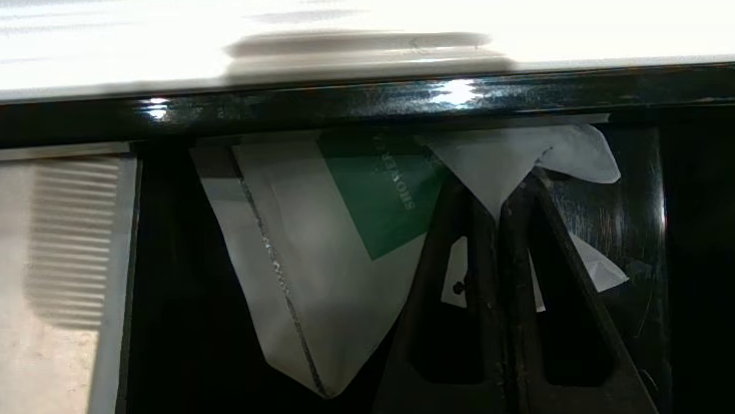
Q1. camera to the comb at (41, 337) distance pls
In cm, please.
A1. 15.7 cm

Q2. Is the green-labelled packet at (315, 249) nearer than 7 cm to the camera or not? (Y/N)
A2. N

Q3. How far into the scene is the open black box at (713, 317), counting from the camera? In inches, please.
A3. 5.4 in

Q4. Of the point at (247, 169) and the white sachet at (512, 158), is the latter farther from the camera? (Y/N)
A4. N

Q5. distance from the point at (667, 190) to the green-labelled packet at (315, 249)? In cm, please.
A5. 8.5 cm

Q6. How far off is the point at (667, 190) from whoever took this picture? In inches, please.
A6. 5.9 in

